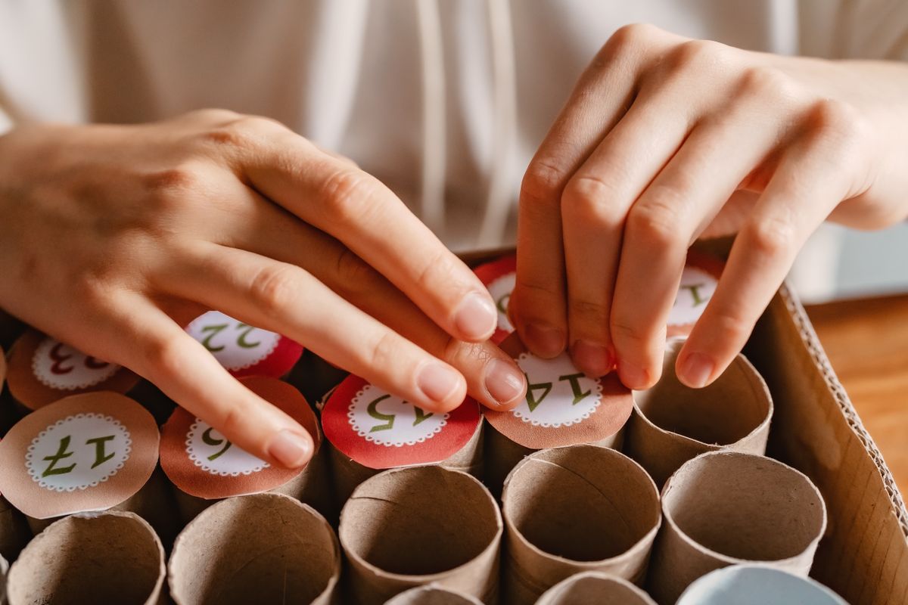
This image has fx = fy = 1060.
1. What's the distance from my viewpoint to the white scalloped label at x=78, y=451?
29.5cm
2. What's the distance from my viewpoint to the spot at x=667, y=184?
28.3cm
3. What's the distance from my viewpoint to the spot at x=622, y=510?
28.6cm
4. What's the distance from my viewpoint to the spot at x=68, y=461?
29.2cm
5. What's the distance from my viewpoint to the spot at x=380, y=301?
31.0cm
